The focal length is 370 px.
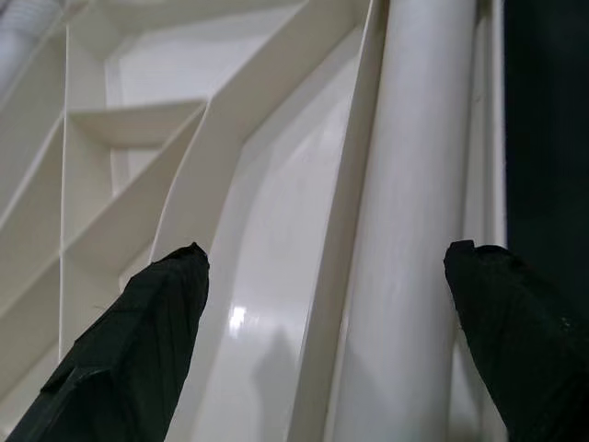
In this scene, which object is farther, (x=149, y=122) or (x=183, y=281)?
(x=149, y=122)

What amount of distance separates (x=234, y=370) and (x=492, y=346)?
0.104m

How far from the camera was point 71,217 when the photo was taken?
203 mm

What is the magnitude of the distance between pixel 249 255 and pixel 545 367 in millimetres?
128

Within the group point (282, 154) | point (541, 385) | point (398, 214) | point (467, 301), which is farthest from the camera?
point (282, 154)

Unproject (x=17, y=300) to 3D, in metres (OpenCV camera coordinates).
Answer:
(-0.143, 0.044, 0.193)

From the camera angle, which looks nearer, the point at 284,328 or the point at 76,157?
the point at 284,328

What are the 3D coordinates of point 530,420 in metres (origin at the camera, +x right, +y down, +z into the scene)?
(0.043, 0.037, 0.068)

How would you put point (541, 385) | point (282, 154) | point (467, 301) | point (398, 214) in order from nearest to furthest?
point (541, 385)
point (467, 301)
point (398, 214)
point (282, 154)

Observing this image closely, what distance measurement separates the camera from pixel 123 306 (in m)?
0.072

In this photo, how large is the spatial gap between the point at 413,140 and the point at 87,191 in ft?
0.614

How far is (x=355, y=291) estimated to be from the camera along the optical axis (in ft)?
0.423

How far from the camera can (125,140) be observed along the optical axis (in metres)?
0.241

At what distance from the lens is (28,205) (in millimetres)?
244

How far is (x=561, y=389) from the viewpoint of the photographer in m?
0.061

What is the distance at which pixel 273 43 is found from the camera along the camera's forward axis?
0.627 feet

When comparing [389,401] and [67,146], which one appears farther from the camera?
[67,146]

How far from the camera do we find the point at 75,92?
10.23 inches

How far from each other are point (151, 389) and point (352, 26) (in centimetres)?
20.2

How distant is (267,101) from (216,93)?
3.0 cm

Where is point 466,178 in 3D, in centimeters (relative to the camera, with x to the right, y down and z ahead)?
(6.2, -1.4, 13.6)

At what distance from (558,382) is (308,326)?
7.9cm

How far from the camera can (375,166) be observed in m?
0.141
